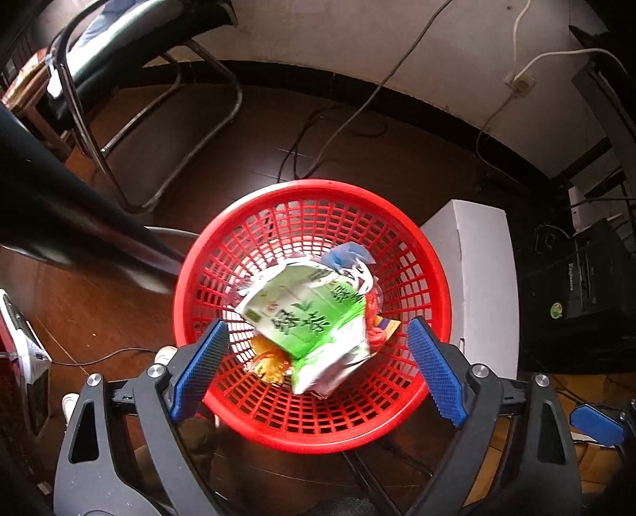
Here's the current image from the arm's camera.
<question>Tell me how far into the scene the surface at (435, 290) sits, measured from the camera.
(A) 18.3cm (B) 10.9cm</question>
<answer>A</answer>
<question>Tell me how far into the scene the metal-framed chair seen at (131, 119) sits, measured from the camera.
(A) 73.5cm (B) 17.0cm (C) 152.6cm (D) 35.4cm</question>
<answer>A</answer>
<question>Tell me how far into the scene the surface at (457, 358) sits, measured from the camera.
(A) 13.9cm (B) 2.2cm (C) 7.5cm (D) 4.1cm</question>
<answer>C</answer>
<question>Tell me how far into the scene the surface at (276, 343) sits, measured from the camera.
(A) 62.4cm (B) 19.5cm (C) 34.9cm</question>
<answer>B</answer>
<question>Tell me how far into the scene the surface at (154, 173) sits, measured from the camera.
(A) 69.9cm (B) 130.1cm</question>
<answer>A</answer>
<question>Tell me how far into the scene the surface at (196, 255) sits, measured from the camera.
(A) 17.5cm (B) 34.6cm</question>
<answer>A</answer>
